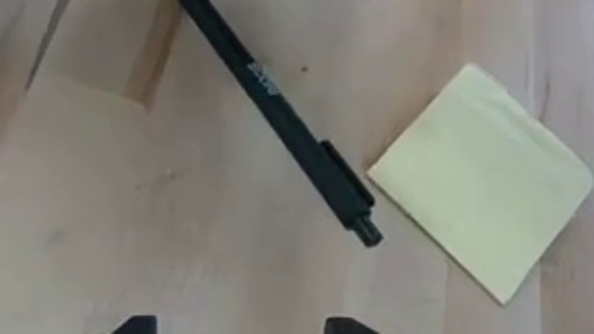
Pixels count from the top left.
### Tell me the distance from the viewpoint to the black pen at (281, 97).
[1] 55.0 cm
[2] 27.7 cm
2

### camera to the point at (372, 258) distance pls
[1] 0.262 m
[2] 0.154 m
1

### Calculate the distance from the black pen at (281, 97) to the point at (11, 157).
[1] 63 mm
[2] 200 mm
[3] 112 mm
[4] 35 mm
3

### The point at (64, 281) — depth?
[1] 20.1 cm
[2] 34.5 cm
1

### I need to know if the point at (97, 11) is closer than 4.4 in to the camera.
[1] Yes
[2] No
2

